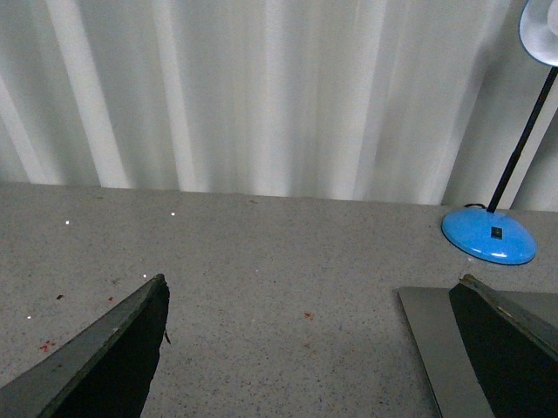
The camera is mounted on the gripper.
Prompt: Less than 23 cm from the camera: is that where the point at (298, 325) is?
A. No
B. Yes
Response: A.

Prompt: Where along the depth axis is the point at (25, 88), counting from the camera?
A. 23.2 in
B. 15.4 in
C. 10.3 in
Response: A.

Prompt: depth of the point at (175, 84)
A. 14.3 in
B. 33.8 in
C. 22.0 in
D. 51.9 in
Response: C.

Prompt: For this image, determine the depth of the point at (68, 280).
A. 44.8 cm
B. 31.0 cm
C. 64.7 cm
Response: A.

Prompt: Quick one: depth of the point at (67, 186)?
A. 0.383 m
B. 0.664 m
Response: B.

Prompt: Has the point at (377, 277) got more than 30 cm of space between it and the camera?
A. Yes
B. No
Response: A.

